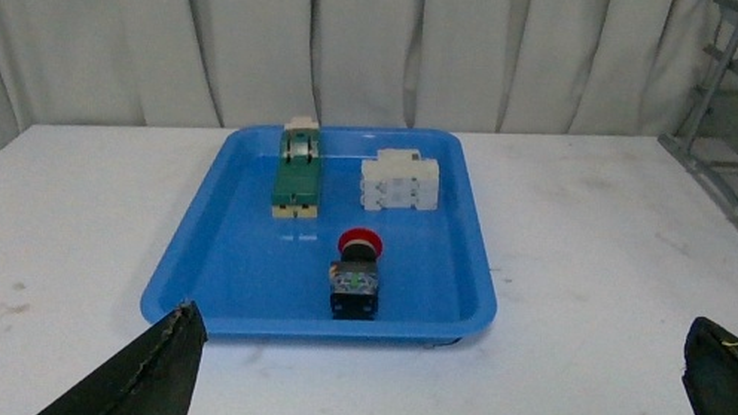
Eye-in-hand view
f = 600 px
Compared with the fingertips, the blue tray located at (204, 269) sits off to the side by 0.159 metres to the left.
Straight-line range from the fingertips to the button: 0.366 metres.
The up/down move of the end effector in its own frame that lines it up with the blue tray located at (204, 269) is 0.247 metres down.
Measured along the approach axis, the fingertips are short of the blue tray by 0.329 metres.
